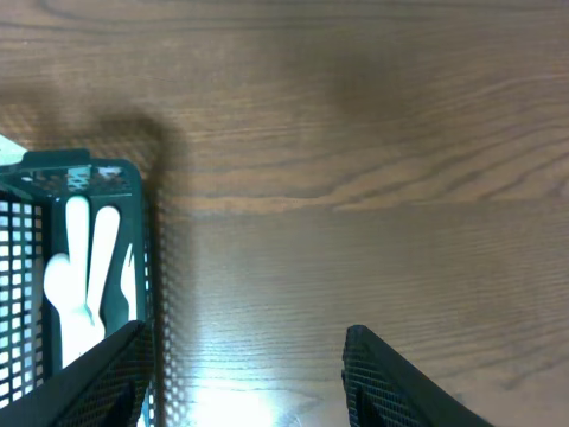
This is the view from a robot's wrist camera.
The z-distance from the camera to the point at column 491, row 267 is 15.5 in.
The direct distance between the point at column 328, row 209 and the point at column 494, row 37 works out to 9.8 in.
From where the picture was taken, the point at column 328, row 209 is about 15.2 in away.
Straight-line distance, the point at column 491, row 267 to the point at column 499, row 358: 3.4 in.
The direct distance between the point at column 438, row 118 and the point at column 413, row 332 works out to 8.4 in.
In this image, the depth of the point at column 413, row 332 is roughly 15.1 in.
